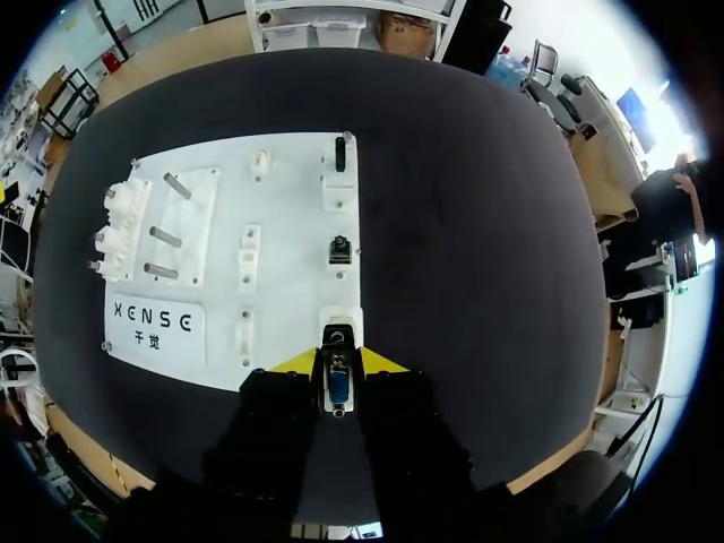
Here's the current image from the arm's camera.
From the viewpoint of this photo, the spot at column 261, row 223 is 7.9 inches away.
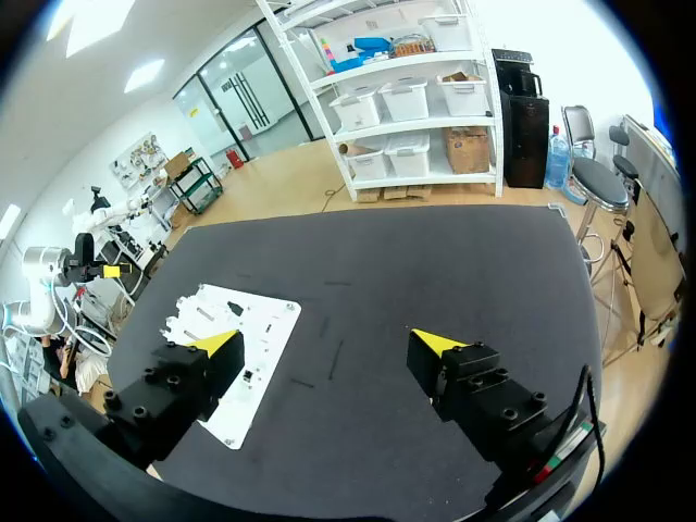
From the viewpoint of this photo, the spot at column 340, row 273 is 14.8 inches away.
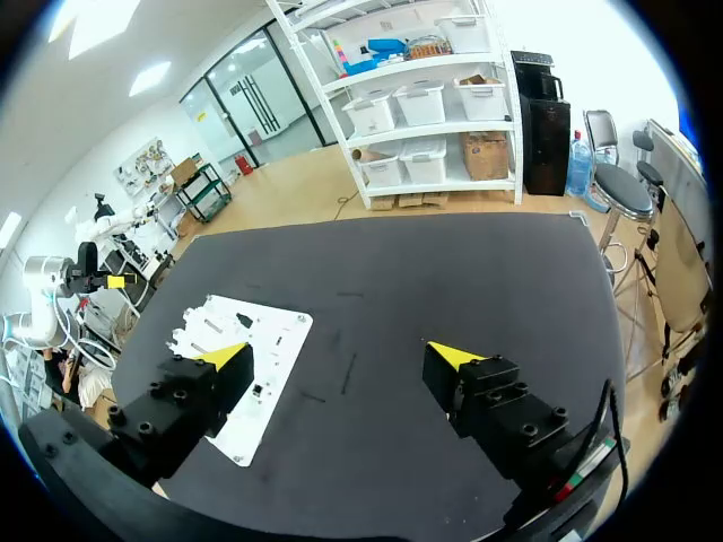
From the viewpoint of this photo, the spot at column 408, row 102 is 41.0 inches away.
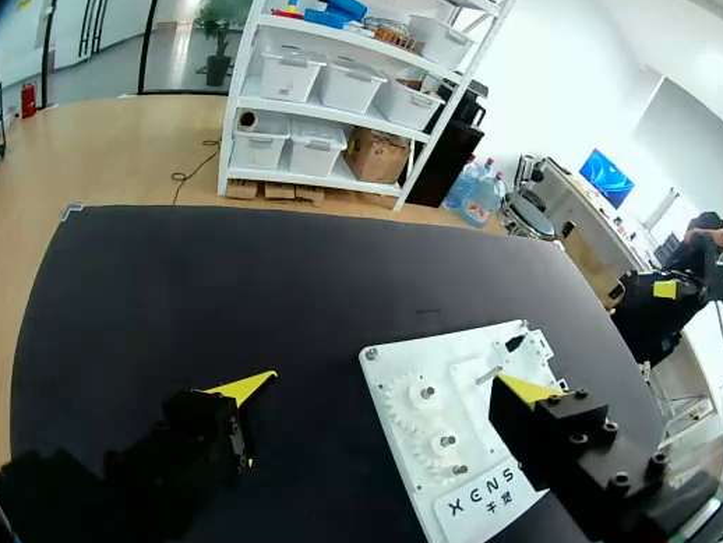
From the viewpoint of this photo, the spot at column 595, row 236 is 79.3 inches away.
